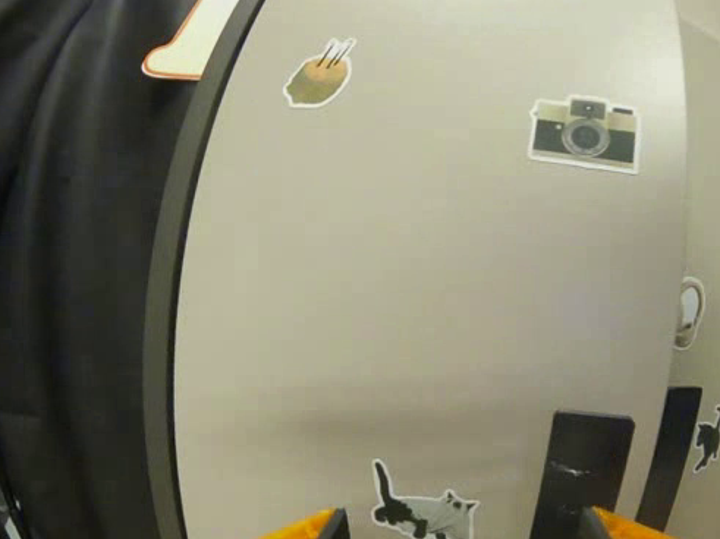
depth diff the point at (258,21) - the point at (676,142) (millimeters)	67
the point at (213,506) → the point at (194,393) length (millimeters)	75
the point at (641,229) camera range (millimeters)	190
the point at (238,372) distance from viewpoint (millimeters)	230
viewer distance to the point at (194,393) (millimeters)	234
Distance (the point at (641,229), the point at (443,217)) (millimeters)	95
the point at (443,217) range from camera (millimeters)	213
